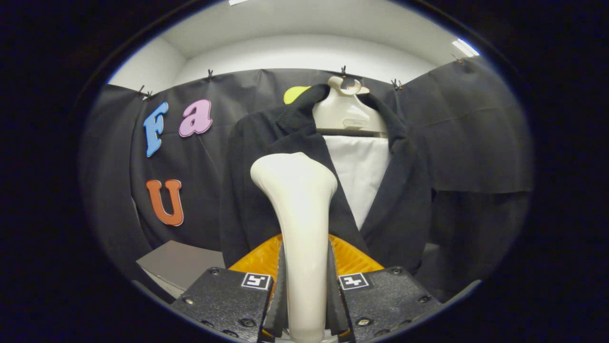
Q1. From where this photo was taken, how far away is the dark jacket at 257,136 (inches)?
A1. About 8.0 inches

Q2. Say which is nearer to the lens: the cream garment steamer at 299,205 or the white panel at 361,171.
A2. The cream garment steamer

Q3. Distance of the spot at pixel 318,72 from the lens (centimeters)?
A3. About 69.4 centimeters

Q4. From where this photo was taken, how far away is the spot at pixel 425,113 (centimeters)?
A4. About 57.2 centimeters

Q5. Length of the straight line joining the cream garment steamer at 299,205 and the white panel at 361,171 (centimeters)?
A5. About 13.1 centimeters

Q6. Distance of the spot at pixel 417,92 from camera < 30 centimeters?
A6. No

